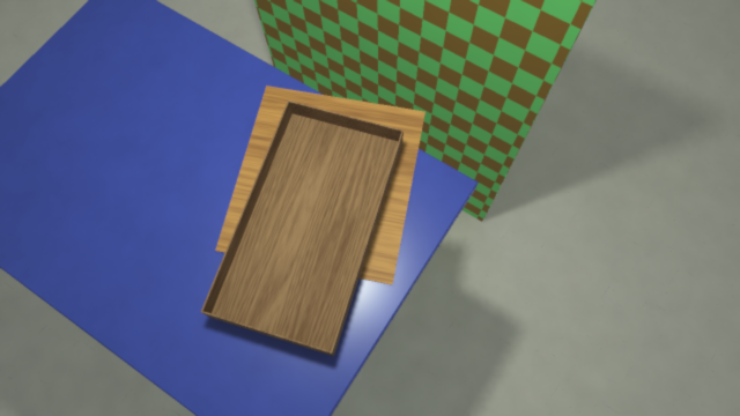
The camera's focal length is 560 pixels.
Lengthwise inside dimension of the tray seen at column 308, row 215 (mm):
344mm
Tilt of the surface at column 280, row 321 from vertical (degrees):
90 deg
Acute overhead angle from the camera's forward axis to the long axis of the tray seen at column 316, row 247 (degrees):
20 deg
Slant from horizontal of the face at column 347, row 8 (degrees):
90 deg
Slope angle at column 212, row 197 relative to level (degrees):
0 deg
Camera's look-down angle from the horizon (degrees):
69 deg
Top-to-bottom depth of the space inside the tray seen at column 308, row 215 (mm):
37mm
